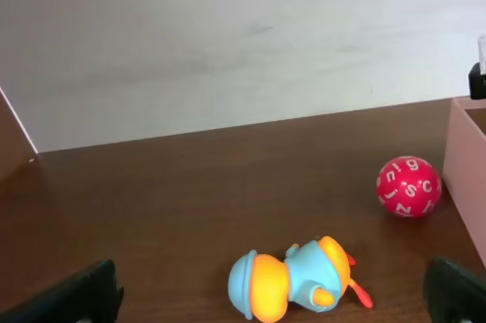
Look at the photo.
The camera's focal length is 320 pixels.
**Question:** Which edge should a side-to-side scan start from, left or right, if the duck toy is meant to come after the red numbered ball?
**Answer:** Right.

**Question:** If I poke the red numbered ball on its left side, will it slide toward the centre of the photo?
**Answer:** No.

